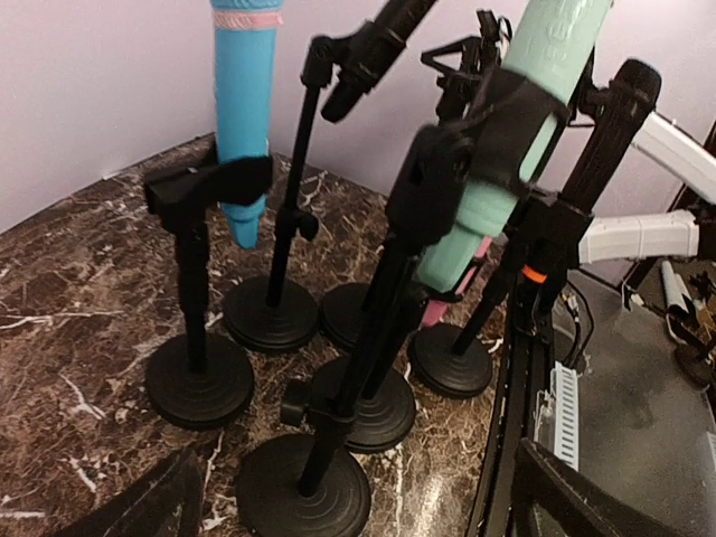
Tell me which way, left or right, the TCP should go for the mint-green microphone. right
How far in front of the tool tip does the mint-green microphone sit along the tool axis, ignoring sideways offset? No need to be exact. 79 millimetres
